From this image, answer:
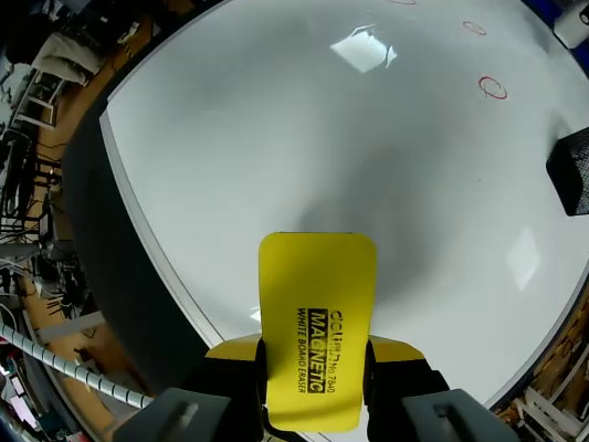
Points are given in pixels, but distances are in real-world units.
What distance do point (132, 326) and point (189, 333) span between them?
8.1cm

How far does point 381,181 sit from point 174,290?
186 mm

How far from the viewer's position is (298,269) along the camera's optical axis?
0.291ft

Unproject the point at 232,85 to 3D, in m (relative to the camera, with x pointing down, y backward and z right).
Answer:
(-0.122, -0.179, -0.058)

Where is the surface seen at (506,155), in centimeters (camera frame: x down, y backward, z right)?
(-6.5, -13.8, 18.8)

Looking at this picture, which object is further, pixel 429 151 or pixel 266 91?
pixel 266 91

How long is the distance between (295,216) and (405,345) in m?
0.109

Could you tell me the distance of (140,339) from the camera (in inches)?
6.97

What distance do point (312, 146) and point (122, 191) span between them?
0.194 meters

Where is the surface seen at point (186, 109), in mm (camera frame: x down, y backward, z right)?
(-105, -185, -103)

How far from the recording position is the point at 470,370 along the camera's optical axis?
0.424 ft

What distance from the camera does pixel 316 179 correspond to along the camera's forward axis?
0.161 metres

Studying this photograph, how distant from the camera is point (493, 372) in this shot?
12.3 centimetres

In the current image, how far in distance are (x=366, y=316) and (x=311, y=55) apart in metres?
0.207

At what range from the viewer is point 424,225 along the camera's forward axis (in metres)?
0.148

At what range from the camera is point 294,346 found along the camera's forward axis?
8.6 cm

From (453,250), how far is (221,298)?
180mm

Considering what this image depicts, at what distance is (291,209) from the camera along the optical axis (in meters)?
0.163

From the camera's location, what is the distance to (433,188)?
14.8 cm

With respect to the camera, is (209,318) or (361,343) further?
(209,318)

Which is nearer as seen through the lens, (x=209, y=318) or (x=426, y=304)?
(x=426, y=304)
